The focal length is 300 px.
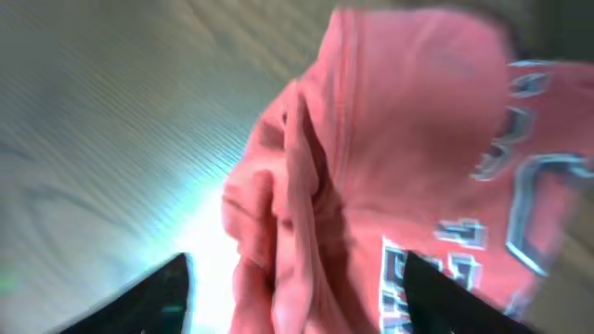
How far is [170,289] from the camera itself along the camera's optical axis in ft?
0.247

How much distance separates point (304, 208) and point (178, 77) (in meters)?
0.168

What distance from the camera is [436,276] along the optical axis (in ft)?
0.241

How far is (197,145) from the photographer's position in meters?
0.248

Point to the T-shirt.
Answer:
(408, 139)

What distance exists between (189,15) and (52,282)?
28.3 cm

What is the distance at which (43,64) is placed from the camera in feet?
0.880

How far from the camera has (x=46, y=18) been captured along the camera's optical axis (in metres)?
0.263

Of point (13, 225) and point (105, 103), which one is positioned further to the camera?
point (13, 225)

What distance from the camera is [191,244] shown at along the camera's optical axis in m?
0.258

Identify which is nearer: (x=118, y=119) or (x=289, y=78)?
(x=289, y=78)

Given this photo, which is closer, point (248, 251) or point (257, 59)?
point (248, 251)

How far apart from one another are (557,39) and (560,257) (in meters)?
0.147

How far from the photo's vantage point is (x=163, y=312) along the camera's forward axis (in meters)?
0.073

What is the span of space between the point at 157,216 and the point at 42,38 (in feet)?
0.623

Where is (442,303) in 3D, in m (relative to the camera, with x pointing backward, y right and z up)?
(-0.067, 0.033, -0.031)

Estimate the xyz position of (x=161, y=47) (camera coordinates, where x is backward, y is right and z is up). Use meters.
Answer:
(-0.246, -0.109, 0.097)

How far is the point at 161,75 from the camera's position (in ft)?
0.814
